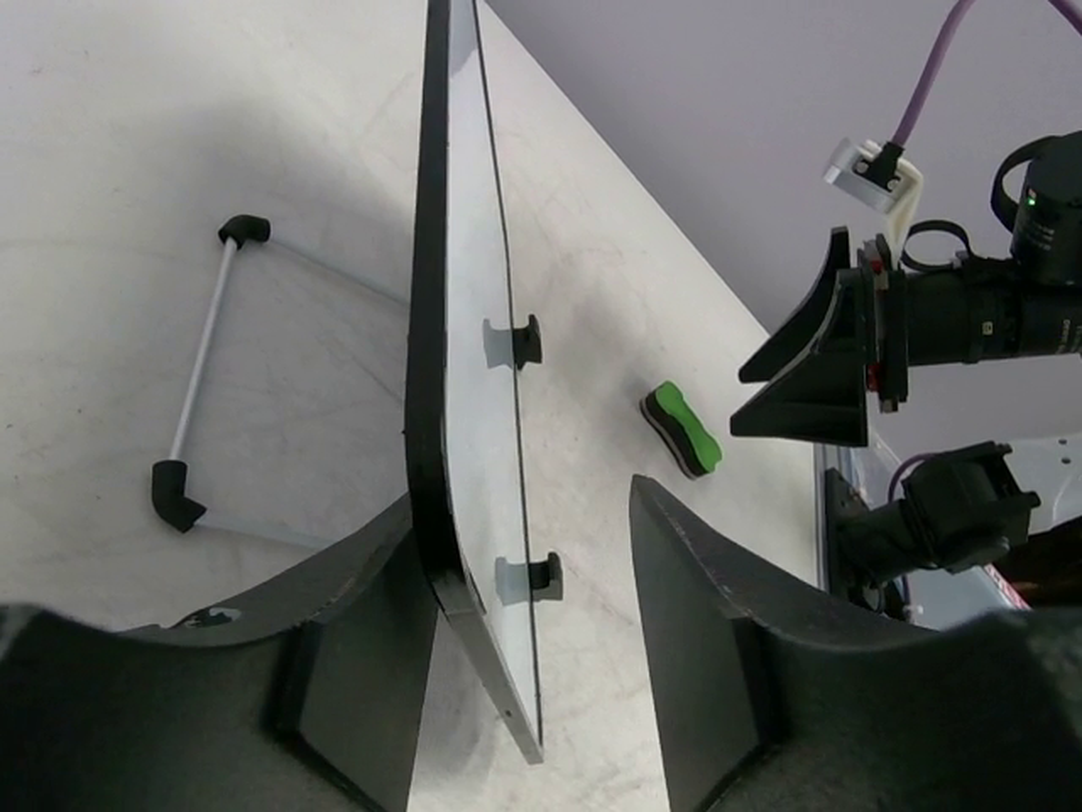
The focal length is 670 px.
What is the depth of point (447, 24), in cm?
16.1
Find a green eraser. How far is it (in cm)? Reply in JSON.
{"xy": [697, 452], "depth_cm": 48.0}
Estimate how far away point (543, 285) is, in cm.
48.1
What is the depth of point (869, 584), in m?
0.583
